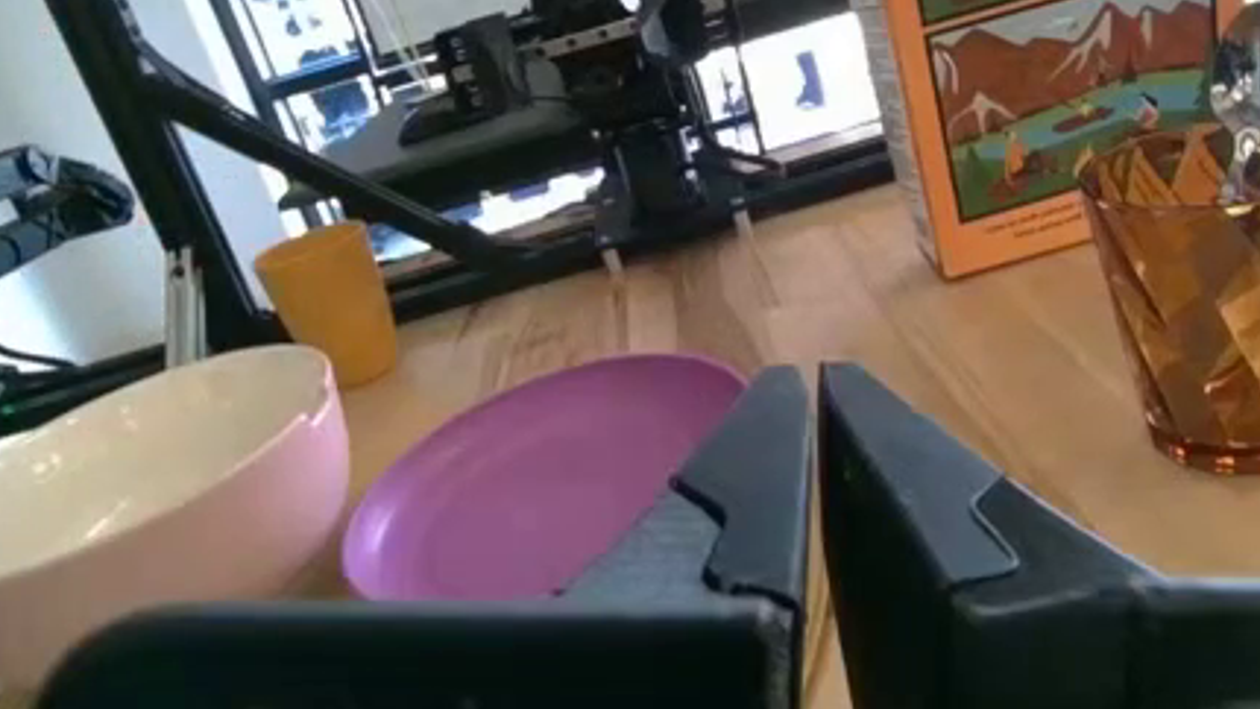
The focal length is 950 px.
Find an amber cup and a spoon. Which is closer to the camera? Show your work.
Amber cup: at (1223, 265), depth ≈ 31.5 cm
Spoon: at (1258, 65), depth ≈ 34.7 cm
Compare the depths: 31.5 < 34.7
Closer: amber cup
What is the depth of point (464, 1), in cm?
324.7
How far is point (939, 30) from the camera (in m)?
0.522
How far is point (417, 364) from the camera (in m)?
0.670
